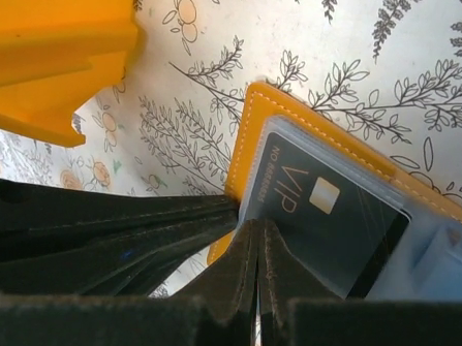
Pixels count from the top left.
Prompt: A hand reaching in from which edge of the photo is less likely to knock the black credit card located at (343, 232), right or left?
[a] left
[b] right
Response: [a]

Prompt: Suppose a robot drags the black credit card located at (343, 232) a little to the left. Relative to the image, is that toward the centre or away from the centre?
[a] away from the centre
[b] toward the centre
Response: [b]

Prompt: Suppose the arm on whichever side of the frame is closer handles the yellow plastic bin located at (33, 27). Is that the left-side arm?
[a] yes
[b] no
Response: [a]

